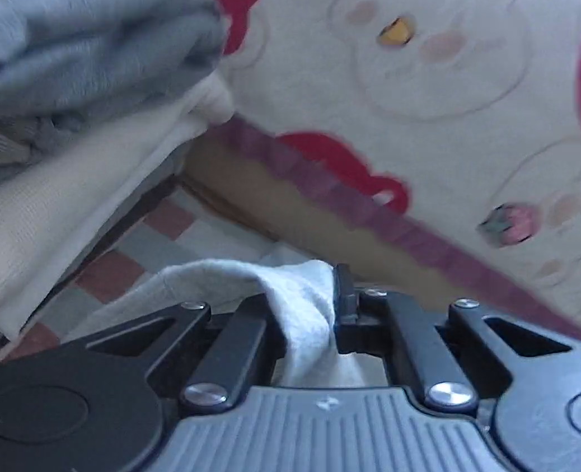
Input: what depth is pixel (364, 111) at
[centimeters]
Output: 46.3
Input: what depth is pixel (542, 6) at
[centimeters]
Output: 38.8
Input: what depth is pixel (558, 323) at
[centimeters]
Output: 52.8
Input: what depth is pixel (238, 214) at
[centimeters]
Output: 54.2
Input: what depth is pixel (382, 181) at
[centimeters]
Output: 49.1
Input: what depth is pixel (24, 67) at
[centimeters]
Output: 14.1
